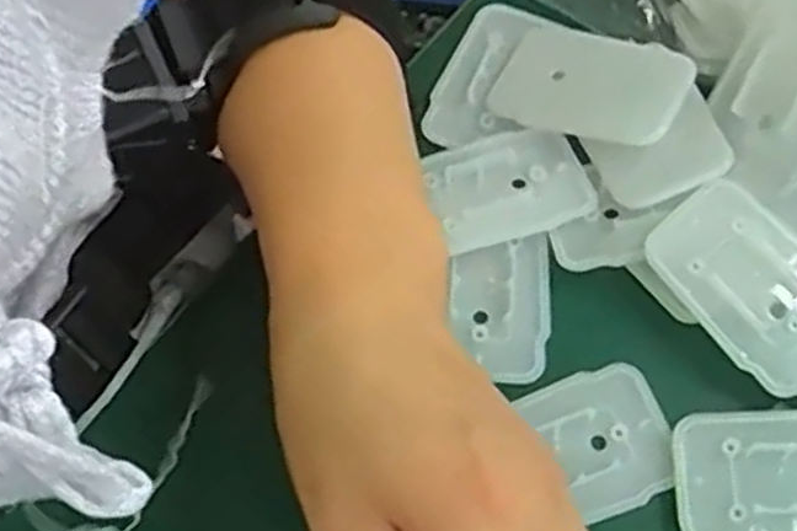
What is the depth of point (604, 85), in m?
0.316
